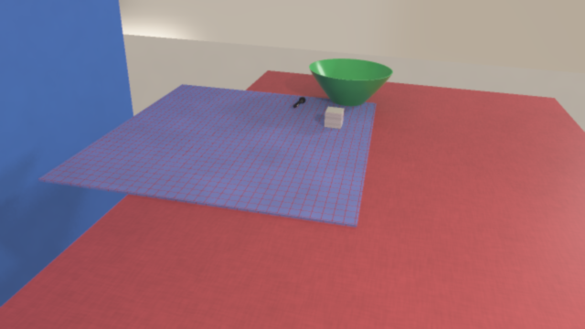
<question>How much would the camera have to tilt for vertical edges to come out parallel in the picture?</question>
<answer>26°</answer>
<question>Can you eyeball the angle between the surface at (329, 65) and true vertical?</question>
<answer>32°</answer>
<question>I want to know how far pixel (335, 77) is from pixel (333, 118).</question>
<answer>172 mm</answer>
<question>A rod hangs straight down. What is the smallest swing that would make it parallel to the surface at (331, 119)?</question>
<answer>0°</answer>
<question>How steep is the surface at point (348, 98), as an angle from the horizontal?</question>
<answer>51°</answer>
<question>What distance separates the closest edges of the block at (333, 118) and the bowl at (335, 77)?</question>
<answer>50 mm</answer>
